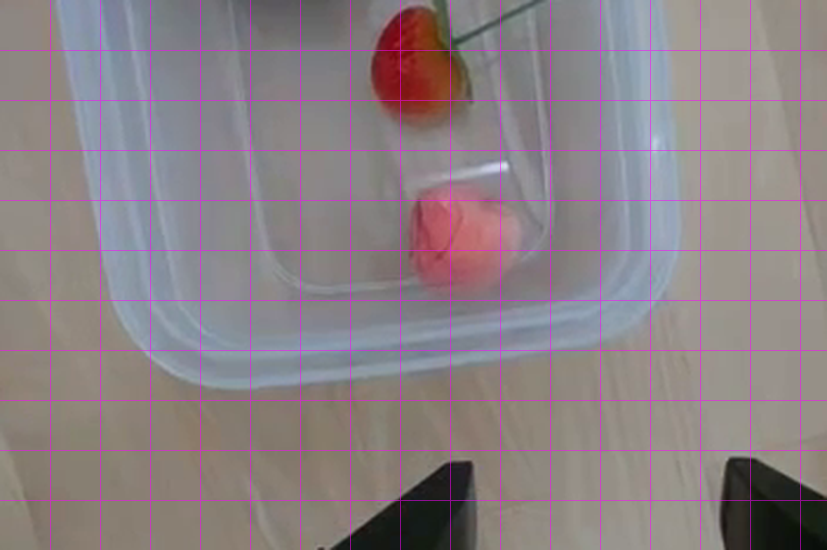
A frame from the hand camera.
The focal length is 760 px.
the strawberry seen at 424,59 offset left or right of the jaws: left by 0.036 m
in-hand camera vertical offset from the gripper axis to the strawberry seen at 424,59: up by 0.059 m
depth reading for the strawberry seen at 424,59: 0.189 m
